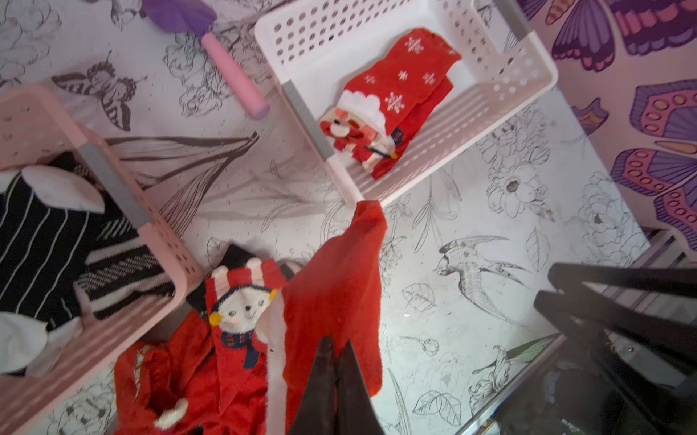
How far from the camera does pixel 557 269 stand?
0.160m

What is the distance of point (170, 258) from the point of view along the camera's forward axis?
19.8cm

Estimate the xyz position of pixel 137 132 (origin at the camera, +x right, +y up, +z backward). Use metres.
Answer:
(-0.231, 0.088, -0.282)

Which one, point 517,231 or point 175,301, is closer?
point 175,301

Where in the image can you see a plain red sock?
(331,285)

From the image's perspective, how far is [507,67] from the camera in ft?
1.063

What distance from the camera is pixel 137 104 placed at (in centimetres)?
28.6

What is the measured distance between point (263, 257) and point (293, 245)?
0.038 meters

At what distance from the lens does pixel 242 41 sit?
31.7 centimetres

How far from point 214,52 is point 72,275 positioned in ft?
0.874

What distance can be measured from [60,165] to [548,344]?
625mm

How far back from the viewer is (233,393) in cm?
22.2

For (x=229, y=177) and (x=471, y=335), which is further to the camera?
(x=471, y=335)

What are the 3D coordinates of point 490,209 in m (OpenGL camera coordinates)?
(0.221, 0.005, -0.350)

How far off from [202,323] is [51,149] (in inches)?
8.88

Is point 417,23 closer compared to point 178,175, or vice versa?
point 178,175

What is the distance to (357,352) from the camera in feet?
0.295

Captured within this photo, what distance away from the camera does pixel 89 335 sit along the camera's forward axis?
0.249 metres
